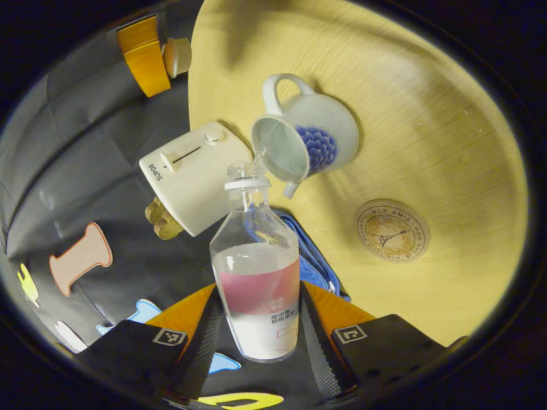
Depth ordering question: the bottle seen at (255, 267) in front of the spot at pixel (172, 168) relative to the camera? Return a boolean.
true

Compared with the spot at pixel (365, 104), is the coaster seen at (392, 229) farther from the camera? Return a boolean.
true

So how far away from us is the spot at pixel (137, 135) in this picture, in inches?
The spot at pixel (137, 135) lies at roughly 14.5 inches from the camera.

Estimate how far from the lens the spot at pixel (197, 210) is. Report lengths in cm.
The estimated depth of the spot at pixel (197, 210) from the camera is 25.7 centimetres.

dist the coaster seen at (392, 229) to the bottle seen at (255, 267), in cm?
Taking depth into account, the coaster seen at (392, 229) and the bottle seen at (255, 267) are 19.1 centimetres apart.

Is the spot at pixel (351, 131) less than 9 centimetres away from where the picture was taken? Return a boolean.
false

